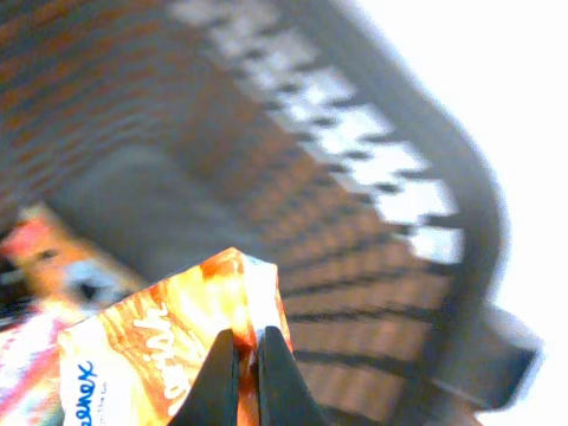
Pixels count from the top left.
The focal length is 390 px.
(1) Let me know the depth of point 62,268. Measure in centimetres.
Solution: 30.0
(2) Let me know the depth of point 334,336. Measure in centimetres.
Solution: 27.3
(3) Let me know the depth of point 94,148. Measure in centimetres.
Solution: 33.9
